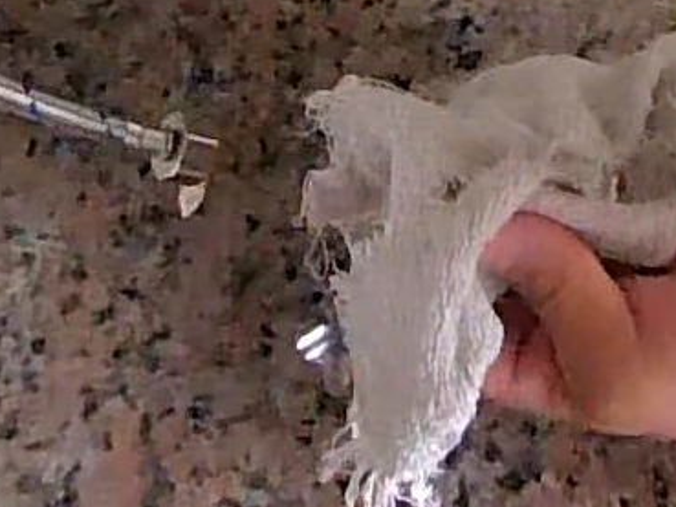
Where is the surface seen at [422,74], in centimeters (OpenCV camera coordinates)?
(3.7, -7.8, 45.1)

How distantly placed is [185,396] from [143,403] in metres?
0.015

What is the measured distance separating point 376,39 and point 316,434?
0.599ft

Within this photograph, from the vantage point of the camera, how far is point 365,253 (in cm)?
29.1

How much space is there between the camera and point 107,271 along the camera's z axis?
0.417 metres

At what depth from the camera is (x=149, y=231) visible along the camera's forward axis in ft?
1.392

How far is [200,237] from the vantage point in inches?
16.60

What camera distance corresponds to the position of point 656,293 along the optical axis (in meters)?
0.297

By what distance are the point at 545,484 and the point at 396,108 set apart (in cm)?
14.4

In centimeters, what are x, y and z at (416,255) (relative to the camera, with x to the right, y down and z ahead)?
(2.1, 0.0, 27.4)

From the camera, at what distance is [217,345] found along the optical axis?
1.307 ft

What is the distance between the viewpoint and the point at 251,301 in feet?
1.329

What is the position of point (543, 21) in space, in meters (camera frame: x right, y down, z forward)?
(0.092, -0.104, 0.459)

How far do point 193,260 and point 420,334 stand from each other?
15.9 cm

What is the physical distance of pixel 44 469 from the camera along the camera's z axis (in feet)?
1.251

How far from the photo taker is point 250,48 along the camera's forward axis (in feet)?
1.529

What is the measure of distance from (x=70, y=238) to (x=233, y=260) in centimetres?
6.6
